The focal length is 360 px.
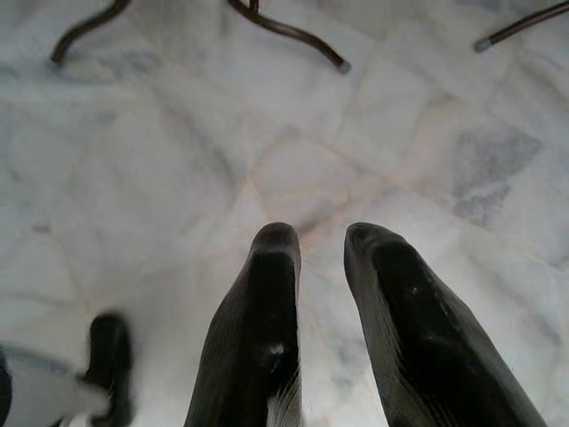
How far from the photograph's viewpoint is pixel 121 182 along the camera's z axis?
69.9cm

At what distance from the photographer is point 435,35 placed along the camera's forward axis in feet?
2.76

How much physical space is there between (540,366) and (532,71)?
24.99 inches

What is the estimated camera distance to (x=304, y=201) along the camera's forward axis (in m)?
0.70

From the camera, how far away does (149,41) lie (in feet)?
2.71

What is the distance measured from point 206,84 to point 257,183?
26.4 centimetres

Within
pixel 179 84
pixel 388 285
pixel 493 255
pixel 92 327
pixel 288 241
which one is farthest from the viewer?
pixel 179 84

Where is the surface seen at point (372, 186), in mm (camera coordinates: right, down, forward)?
(171, -47, 714)

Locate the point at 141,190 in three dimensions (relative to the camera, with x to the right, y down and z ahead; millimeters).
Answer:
(-277, -37, 694)

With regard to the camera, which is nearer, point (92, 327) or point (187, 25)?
point (92, 327)

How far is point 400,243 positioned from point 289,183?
0.63 meters

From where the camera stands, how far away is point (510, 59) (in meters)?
0.83

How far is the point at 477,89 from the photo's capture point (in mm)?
808

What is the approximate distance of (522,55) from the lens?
83.5 cm

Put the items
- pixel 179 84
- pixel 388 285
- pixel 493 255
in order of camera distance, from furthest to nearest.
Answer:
1. pixel 179 84
2. pixel 493 255
3. pixel 388 285

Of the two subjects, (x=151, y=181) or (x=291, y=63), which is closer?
(x=151, y=181)

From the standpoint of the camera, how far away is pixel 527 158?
2.470ft

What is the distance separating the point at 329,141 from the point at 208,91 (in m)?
0.28

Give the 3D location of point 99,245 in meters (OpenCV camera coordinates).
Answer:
(-0.343, 0.066, 0.662)

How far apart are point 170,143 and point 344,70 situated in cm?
41.1

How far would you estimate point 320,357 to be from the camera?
62.1 cm

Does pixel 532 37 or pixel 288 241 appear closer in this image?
pixel 288 241

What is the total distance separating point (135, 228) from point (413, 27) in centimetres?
76.4
